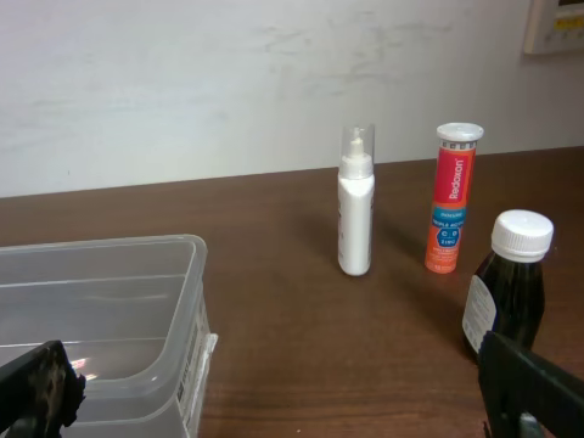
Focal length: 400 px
- the spot at pixel (240,167) depth (from camera): 61.5 centimetres.
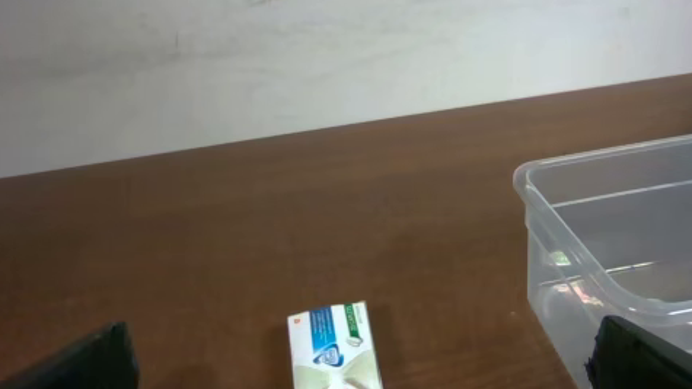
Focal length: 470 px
- the spot at pixel (672,48) depth (from camera): 60.1 centimetres.
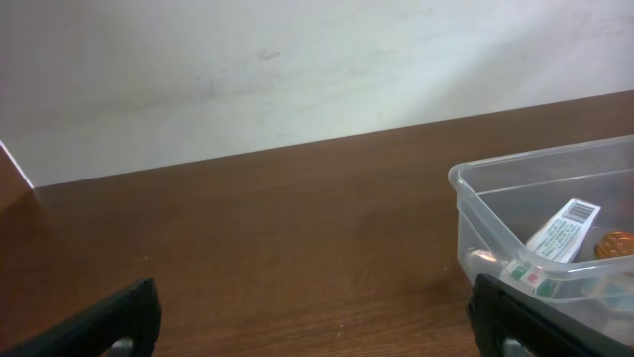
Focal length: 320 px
- the spot at pixel (539,101) depth (from camera): 61.6 centimetres.
